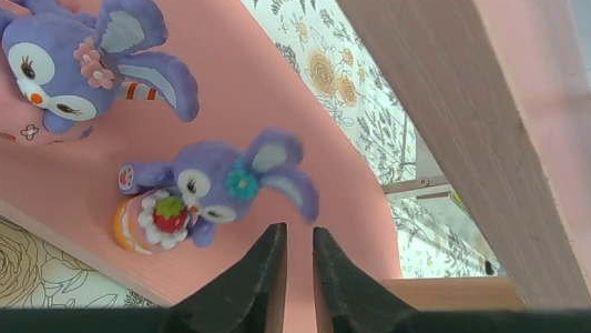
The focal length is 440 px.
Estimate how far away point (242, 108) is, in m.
0.26
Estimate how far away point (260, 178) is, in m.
0.16
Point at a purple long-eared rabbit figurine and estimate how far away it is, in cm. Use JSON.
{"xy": [216, 177], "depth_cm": 16.3}
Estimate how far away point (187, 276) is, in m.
0.21
